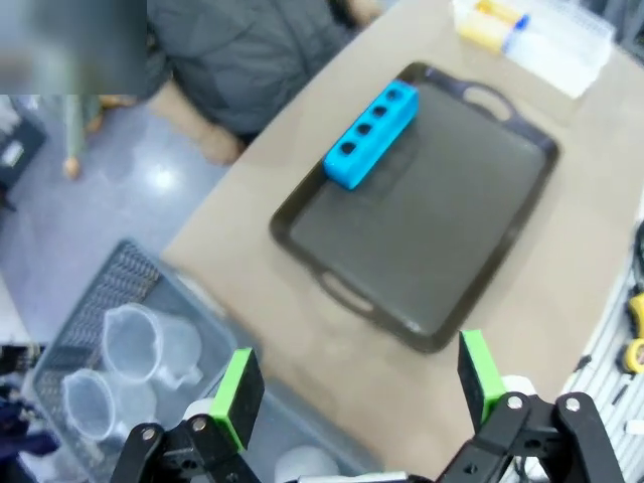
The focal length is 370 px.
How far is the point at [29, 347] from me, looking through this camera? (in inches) Roughly 32.4 inches from the viewpoint.
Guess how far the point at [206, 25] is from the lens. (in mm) I'd say 473 millimeters.
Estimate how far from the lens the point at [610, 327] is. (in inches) 20.7 inches or so.
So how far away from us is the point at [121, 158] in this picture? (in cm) Close to 179.5 centimeters.
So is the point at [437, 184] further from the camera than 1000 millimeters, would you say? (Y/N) N
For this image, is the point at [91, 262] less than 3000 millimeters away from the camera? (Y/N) Y
